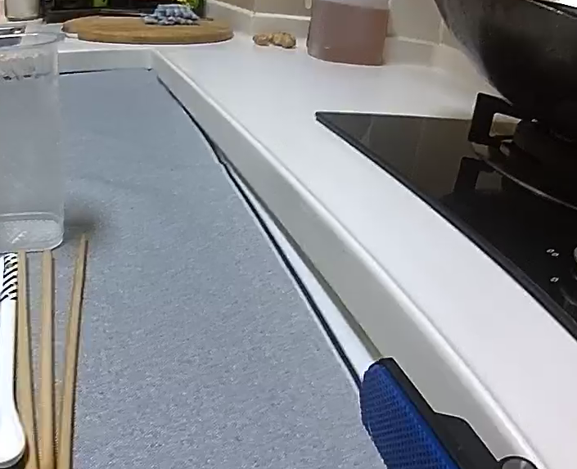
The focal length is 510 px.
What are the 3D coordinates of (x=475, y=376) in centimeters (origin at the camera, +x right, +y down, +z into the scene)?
(9.1, 6.4, 21.9)

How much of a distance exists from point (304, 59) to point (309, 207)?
1.880 feet

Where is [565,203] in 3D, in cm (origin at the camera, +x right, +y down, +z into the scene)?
(26.1, -2.7, 41.6)

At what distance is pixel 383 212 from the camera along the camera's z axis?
1.154ft

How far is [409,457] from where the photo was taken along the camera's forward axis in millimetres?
96

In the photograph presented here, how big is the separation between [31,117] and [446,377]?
0.960 ft

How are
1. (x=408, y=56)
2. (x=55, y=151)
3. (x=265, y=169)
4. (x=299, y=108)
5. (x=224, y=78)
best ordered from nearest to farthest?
(x=55, y=151) < (x=265, y=169) < (x=299, y=108) < (x=224, y=78) < (x=408, y=56)

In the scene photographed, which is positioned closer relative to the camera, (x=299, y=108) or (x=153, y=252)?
(x=153, y=252)

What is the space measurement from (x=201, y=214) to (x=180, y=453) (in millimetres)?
229

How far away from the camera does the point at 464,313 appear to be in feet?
0.86

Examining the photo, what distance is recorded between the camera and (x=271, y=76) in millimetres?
685

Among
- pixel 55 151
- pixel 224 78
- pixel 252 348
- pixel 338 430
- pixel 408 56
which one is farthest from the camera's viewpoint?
pixel 408 56

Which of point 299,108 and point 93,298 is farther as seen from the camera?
point 299,108

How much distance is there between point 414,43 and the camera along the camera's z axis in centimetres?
95.0

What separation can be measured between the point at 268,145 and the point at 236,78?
255mm

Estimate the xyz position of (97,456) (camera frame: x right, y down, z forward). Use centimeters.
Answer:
(-8.4, 10.5, 20.6)

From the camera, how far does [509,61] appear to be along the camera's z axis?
0.38 metres

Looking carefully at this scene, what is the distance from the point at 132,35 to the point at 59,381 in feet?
2.40

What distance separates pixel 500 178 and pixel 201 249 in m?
0.28

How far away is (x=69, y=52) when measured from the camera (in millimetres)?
725

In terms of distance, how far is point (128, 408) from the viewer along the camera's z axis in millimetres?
235

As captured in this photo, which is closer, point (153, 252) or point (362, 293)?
point (362, 293)

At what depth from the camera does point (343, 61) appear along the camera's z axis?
86.8 cm
